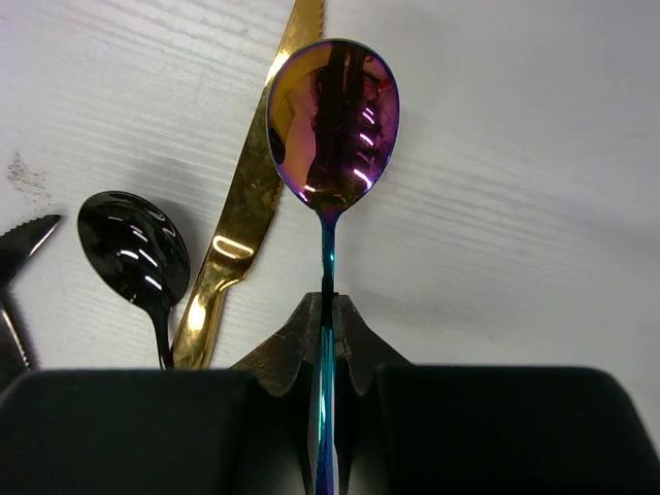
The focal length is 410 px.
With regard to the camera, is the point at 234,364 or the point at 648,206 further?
the point at 648,206

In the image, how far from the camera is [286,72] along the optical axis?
0.122m

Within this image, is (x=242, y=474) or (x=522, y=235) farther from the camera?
(x=522, y=235)

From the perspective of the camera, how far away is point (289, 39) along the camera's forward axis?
14.1 cm

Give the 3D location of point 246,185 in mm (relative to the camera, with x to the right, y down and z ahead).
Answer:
(-30, -23, 154)

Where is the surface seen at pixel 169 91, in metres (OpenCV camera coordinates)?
(-0.057, -0.056, 0.147)

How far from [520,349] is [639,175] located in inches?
3.23

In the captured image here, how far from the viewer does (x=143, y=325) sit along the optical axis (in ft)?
0.565

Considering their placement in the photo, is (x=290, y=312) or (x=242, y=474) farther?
(x=290, y=312)

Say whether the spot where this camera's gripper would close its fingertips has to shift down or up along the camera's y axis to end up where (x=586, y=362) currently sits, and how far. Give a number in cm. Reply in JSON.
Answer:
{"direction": "down", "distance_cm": 3.0}

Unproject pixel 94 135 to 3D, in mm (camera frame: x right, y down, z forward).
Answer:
(-88, -42, 152)

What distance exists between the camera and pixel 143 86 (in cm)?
14.7

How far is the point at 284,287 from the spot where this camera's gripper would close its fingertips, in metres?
0.025

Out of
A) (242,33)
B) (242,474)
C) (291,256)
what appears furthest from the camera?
(291,256)

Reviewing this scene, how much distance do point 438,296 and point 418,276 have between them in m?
0.012

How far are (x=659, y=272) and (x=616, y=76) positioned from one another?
80 mm

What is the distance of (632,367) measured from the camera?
17.4cm

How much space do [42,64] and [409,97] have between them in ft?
0.439

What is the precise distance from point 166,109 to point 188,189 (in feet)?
0.098

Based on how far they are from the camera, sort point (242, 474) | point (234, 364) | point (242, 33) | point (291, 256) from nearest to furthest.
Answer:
point (242, 474)
point (234, 364)
point (242, 33)
point (291, 256)

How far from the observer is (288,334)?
0.101m

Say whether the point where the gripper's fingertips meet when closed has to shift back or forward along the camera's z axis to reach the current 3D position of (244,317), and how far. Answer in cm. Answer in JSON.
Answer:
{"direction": "forward", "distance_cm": 2.2}

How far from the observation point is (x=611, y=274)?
0.163m

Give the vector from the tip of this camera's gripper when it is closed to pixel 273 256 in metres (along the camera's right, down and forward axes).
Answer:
(-0.021, -0.017, 0.014)

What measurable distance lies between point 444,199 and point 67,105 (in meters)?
0.146

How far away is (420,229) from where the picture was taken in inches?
6.28

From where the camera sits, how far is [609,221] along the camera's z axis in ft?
0.517
